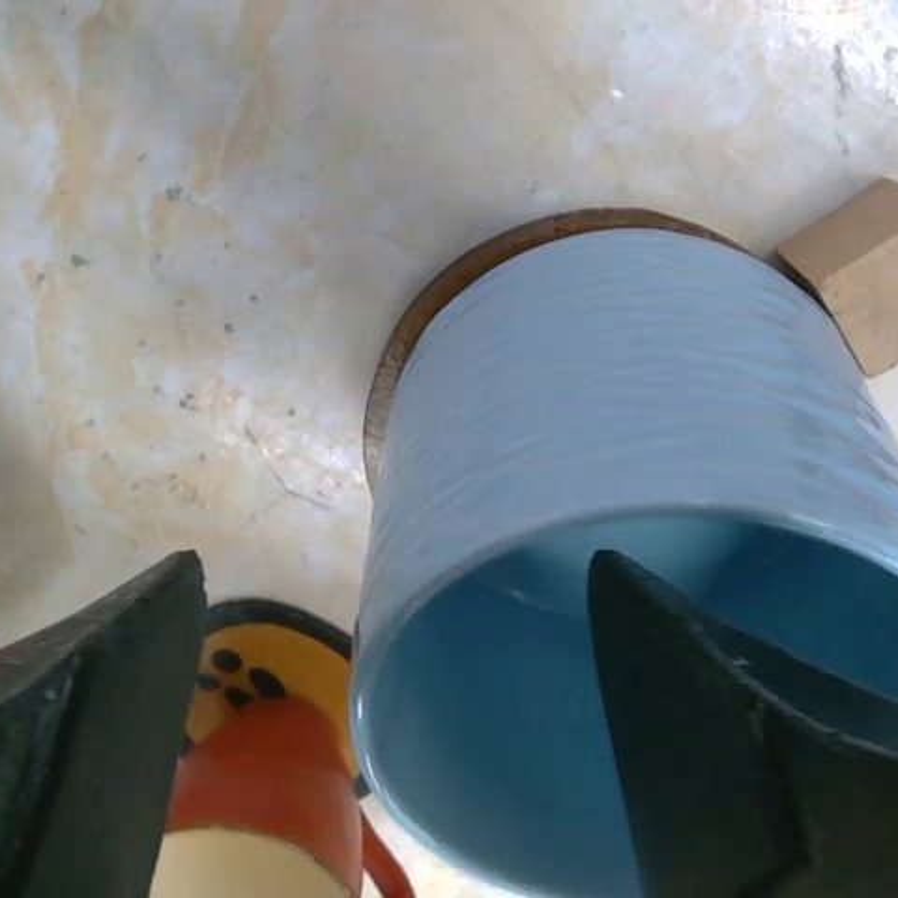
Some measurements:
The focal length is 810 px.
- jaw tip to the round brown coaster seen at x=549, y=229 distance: 7.8 cm
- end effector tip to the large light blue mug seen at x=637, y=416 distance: 5.7 cm
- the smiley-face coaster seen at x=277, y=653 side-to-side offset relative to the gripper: left: 3.9 cm
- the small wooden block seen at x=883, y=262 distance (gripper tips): 10.7 cm
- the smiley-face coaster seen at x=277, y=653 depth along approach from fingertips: 3.1 cm
